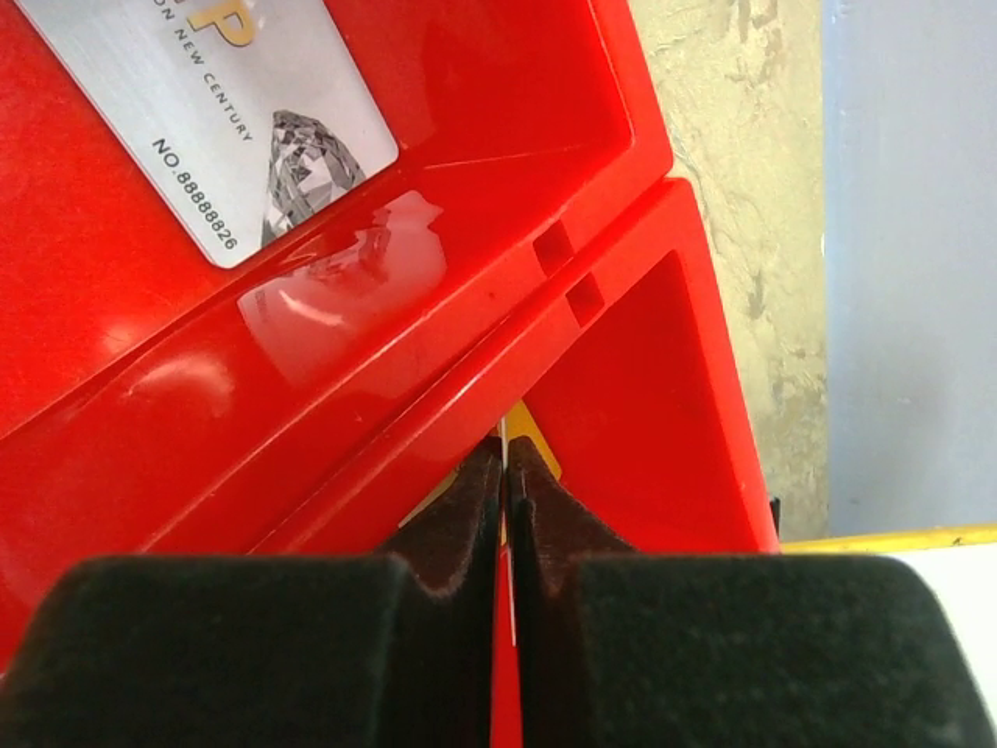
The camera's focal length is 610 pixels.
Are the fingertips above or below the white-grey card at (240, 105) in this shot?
In the shot, the fingertips are below the white-grey card at (240, 105).

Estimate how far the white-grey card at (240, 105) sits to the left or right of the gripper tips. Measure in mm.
Maybe 54 millimetres to the left.

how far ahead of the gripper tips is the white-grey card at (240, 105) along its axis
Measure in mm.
42 millimetres along the approach axis.

